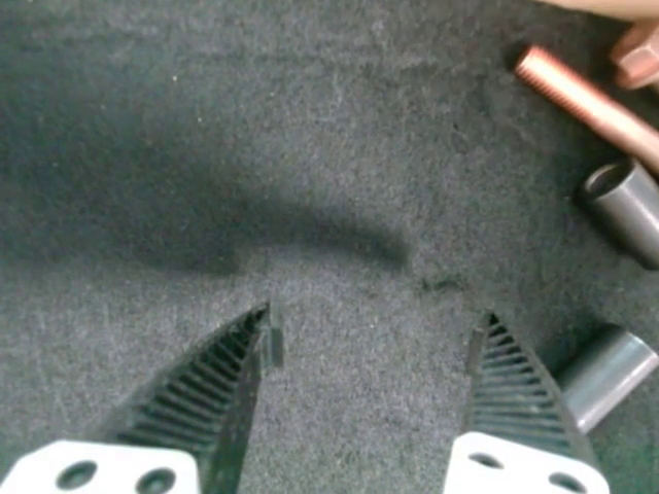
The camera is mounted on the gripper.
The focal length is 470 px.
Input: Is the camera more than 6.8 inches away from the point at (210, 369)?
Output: nope
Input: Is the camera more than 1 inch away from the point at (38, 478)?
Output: yep
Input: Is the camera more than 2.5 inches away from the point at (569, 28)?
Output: yep
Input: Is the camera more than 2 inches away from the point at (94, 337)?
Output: yep
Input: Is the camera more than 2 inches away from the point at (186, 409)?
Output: yep
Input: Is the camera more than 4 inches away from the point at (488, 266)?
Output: yep
